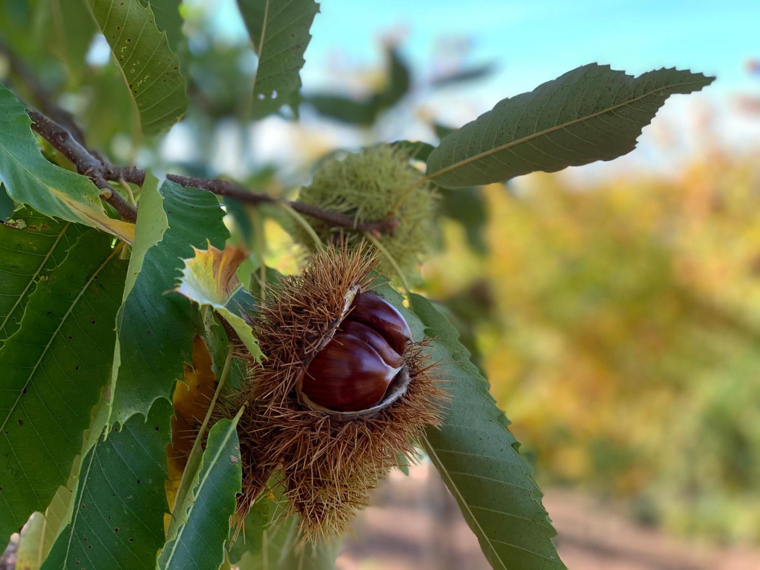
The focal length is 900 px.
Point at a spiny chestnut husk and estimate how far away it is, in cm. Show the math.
Pixel: (332, 392)
Endpoints: (311, 538), (350, 250)
Size in the image = √((350 - 311)² + (538 - 250)²) = 291 px
Physical size ≈ 8.4 cm
Depth = focal length × physical size / size in the image = 900 × 8.4 / 291 = 26.0 cm
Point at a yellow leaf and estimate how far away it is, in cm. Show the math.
Pixel: (188, 415)
Endpoints: (164, 525), (205, 342)
Size in the image = √((205 - 164)² + (525 - 342)²) = 188 px
Physical size ≈ 5.5 cm
Depth = focal length × physical size / size in the image = 900 × 5.5 / 188 = 26.3 cm
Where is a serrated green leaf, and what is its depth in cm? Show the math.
Pixel: (557, 124)
Endpoints: (427, 170), (707, 76)
Size in the image = √((707 - 427)² + (170 - 76)²) = 295 px
Physical size ≈ 9.5 cm
Depth = focal length × physical size / size in the image = 900 × 9.5 / 295 = 29.0 cm
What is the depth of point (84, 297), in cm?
26.5
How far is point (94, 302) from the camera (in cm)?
26.5
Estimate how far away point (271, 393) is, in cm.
25.4
